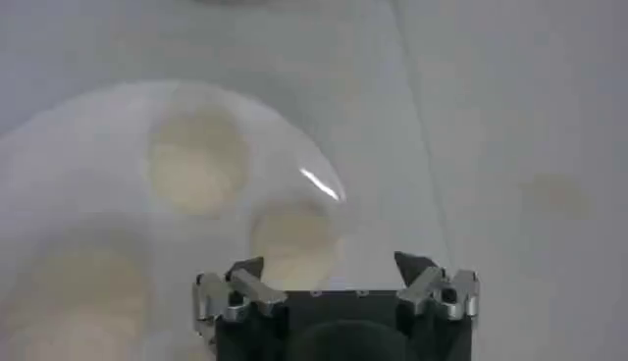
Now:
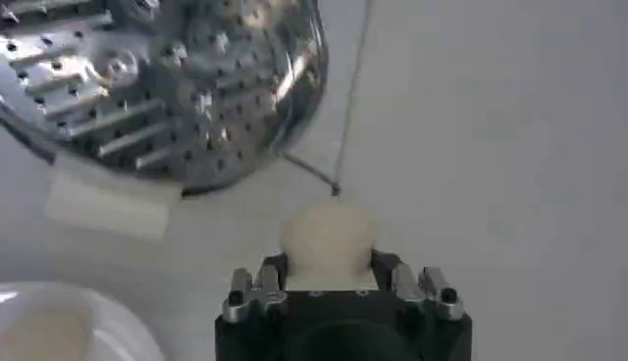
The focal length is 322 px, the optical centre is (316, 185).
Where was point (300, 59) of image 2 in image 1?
out of view
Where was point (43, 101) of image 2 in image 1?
out of view
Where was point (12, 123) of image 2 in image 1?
out of view
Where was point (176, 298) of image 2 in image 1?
[298, 105]
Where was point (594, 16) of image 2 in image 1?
out of view
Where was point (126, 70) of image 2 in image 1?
out of view
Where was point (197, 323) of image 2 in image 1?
[328, 128]
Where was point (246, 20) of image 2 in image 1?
out of view
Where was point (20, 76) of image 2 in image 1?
out of view
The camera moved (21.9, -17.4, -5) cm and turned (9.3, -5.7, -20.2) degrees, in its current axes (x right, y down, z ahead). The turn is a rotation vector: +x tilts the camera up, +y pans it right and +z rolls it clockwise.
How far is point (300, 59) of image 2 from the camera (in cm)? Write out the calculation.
In image 1: out of view, so can't triangulate
Depth by eye ≈ 34.6 cm
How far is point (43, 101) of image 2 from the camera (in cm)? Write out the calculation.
In image 1: out of view, so can't triangulate
Depth by eye ≈ 26.2 cm
